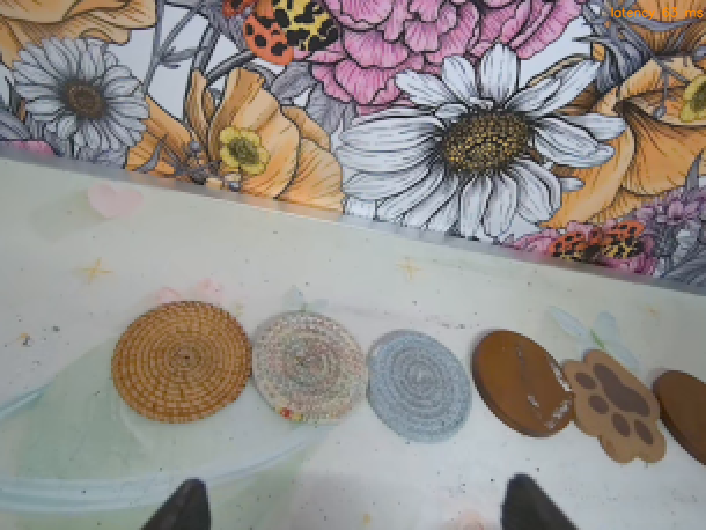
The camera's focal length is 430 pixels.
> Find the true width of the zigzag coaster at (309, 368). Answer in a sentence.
The estimated width of the zigzag coaster at (309, 368) is 104mm.
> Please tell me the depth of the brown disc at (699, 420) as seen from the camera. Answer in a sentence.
Relative to the camera, the brown disc at (699, 420) sits at a depth of 480mm.
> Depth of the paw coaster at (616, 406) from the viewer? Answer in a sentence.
The paw coaster at (616, 406) has a depth from the camera of 462mm.
